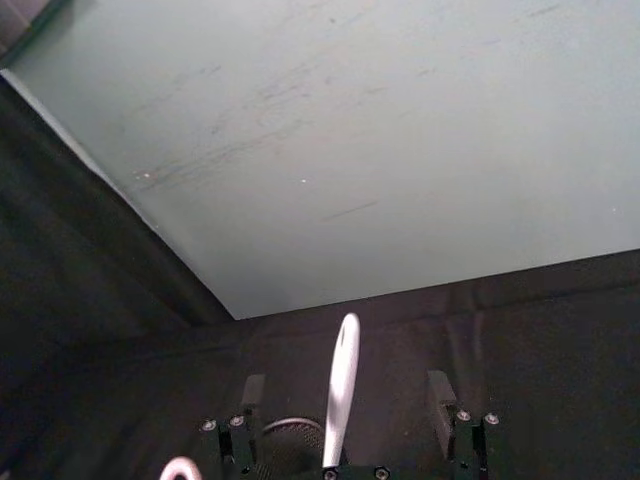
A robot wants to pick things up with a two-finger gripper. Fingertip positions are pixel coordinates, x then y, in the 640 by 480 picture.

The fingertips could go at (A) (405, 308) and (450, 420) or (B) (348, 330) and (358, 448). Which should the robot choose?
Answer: B

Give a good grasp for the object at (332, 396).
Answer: [[324, 372], [360, 416]]

